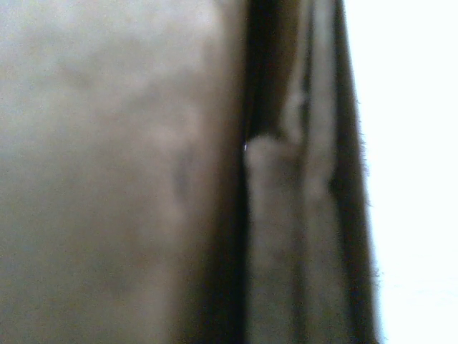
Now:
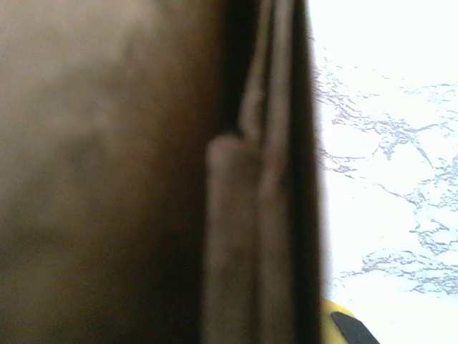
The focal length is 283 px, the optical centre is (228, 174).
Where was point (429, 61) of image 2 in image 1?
[398, 89]
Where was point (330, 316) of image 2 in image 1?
on the gripper
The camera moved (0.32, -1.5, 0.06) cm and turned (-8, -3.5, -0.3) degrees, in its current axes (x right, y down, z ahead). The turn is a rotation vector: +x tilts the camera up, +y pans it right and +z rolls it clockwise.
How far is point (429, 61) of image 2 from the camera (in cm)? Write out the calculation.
Match in image 1: (398, 89)
Lens distortion: small
Without the rotation = (398, 89) rotated by (8, 3.5, 0.3) degrees = (434, 40)
Disparity in y = 40 - 61 = -21 px
Pixels from centre = 40 - 174 = -134 px
Depth = (focal length * move down - pixels from centre * move ahead) / disparity = (283 * (-1.5) - (-134) * 0.06) / (-21) = (-424.5 - (-8.04)) / (-21) = -416.46 / (-21) = 19.8 cm
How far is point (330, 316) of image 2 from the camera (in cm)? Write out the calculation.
Match in image 1: it moves with the camera, so can't triangulate
Estimated depth ~ 6.3 cm
